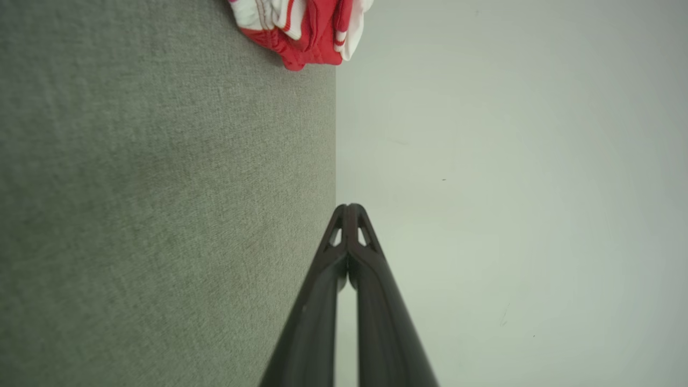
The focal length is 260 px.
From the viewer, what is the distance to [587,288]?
47.0 centimetres

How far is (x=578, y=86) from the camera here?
0.401 meters

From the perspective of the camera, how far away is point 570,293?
47.6 centimetres
